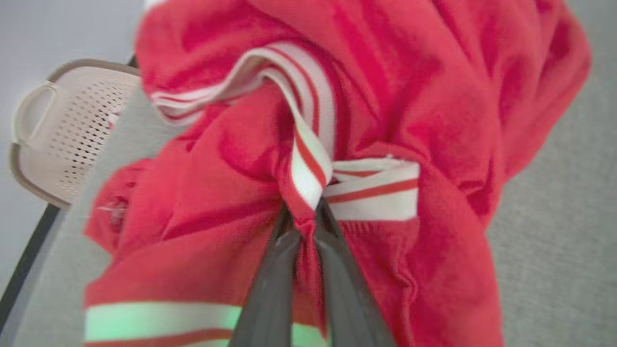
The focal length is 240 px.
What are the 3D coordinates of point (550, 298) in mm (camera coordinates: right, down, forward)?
(115, 62, 105)

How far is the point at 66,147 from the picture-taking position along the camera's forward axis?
0.434m

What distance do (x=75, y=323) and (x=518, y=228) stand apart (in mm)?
230

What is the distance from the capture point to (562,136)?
0.127 metres

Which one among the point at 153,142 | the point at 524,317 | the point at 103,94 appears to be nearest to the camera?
the point at 524,317

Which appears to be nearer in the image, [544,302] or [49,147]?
[544,302]

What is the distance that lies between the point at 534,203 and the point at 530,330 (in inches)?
2.39

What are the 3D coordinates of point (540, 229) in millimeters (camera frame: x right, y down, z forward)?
(117, 31, 113)

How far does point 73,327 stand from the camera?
0.113 metres

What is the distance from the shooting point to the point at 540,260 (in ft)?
0.359

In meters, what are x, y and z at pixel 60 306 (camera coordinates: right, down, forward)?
(-0.131, 0.073, 0.117)

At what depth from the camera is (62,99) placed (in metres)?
0.423

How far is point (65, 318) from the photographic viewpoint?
11.5cm

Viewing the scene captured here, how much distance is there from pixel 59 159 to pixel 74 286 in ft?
1.495

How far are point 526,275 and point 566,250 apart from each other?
0.027m

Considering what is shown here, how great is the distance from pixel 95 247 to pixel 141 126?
0.241 ft

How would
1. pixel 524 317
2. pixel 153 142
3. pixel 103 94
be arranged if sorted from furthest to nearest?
pixel 103 94, pixel 153 142, pixel 524 317

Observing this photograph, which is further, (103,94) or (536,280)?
(103,94)

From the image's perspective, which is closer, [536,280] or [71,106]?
[536,280]

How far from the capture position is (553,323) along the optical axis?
0.334 feet

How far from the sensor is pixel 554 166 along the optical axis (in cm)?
12.2

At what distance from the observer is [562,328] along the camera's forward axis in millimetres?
101

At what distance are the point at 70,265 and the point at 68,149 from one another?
0.465 m
